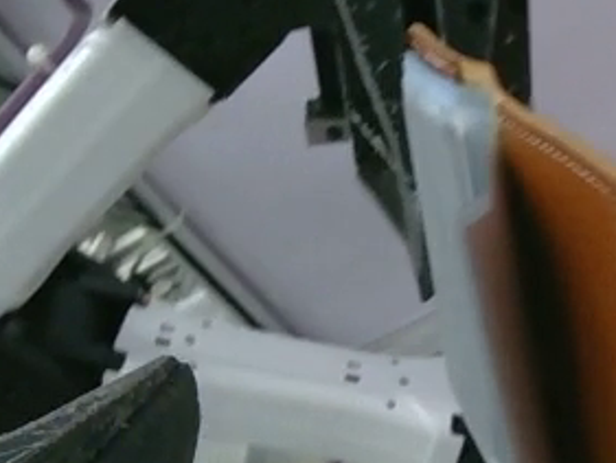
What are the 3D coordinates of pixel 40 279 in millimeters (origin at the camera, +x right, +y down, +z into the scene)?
(-126, 24, 496)

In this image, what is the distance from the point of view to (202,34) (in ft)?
1.303

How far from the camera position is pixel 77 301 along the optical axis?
1.720ft

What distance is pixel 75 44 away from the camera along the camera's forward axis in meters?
0.435

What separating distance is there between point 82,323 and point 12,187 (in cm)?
9.0

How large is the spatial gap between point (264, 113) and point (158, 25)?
411mm

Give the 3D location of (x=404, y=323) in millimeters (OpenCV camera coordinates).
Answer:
(95, 89, 916)

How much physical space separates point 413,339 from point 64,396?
1.426ft

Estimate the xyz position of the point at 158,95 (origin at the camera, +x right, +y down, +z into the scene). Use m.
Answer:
(-0.060, -0.057, 0.422)

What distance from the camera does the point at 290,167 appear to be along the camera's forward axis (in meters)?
0.834

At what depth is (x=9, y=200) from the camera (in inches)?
18.46

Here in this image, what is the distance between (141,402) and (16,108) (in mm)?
357

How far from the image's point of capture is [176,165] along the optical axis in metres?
0.845

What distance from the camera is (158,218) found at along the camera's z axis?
86.0 cm

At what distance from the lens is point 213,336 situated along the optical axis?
1.800 ft

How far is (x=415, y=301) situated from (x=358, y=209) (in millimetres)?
115

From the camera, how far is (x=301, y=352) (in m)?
0.544
